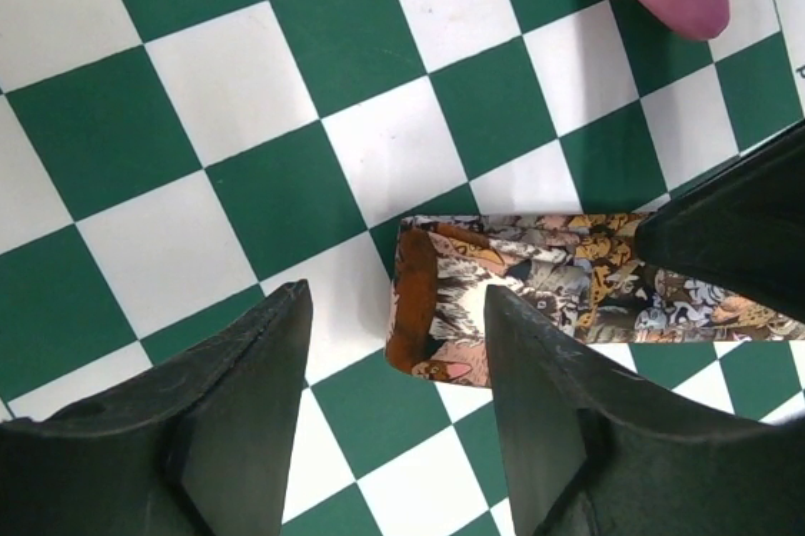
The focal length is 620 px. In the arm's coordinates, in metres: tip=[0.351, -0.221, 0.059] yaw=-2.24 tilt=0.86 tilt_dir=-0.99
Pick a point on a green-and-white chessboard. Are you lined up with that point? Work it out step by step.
Green-and-white chessboard: at (150, 75)
Where the gripper would land, going straight down: (343, 272)
Error right in the picture: about -0.054 m
Error up in the picture: about 0.058 m
Picture right, in the arm's axes = (cos(yaw), sin(yaw)) = (cos(-2.24), sin(-2.24)) = (-0.620, -0.784)
Picture up, in the arm's axes = (-sin(yaw), cos(yaw)) = (0.784, -0.620)
Move = error right * picture right + error up * picture up = -0.054 * (-0.620, -0.784) + 0.058 * (0.784, -0.620) = (0.079, 0.006) m
Target = tip + move = (0.351, -0.221) + (0.079, 0.006) = (0.430, -0.215) m
Distance to move = sqrt(0.079^2 + 0.006^2) = 0.079 m
Lined up (within 0.02 m)? 0.079 >= 0.02, so no
